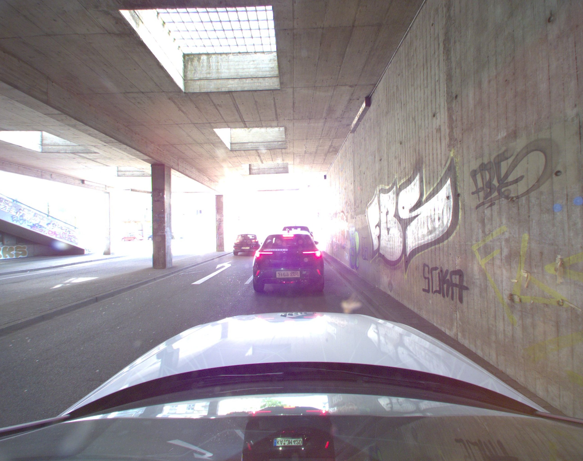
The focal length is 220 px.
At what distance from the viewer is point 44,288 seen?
6177 millimetres

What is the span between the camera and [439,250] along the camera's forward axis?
309 cm

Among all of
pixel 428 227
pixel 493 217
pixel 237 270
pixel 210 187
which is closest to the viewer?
pixel 493 217

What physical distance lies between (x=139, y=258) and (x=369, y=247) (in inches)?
571

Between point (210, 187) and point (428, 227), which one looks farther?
point (210, 187)

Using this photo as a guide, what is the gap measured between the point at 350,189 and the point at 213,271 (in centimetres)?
597

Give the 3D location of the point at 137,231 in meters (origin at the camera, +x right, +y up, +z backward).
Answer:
(-35.14, -0.62, -48.46)

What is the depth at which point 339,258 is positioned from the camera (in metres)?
10.1

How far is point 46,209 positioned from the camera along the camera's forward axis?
1484 centimetres

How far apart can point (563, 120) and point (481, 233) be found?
1136 mm

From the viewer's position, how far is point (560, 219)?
5.54ft

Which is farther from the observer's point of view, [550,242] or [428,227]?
[428,227]

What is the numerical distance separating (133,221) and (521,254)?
59.1 meters

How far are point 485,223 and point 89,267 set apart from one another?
1435 cm

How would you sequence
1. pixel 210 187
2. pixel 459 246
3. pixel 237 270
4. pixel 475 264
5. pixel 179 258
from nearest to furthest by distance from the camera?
pixel 475 264, pixel 459 246, pixel 237 270, pixel 179 258, pixel 210 187

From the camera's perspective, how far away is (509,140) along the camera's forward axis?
6.77 ft

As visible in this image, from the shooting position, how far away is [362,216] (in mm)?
6558

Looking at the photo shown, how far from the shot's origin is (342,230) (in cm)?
920

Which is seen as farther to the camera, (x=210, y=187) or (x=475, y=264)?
(x=210, y=187)

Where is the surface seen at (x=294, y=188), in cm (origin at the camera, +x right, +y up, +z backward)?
(-13, 321, -1734)

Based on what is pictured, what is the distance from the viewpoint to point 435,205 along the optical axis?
3.14 meters

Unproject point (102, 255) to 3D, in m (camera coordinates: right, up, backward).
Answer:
(-13.70, -1.82, -15.46)

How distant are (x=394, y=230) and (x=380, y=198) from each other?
1015 mm
